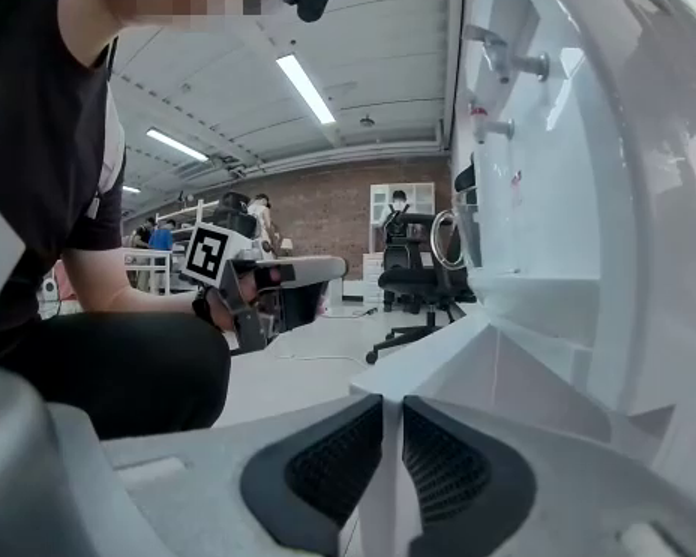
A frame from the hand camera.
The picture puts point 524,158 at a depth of 0.6 feet.
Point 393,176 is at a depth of 11.8 feet.
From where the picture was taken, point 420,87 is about 7.5 feet away.
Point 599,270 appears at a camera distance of 0.2 feet.
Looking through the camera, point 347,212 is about 12.9 feet away.
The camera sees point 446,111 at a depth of 8.0 feet.
